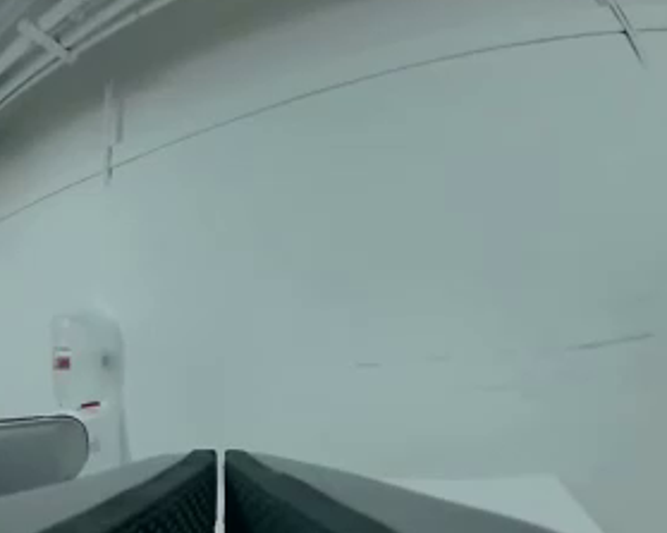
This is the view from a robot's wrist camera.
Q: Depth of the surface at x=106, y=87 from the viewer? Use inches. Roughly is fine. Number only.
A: 69
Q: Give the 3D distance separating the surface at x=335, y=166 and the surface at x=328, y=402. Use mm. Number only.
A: 855
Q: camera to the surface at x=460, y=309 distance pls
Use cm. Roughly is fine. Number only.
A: 119
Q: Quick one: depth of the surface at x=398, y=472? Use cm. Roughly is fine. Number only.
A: 115
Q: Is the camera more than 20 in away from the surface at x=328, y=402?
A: Yes
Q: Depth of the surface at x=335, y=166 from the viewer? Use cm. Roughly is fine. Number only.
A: 136
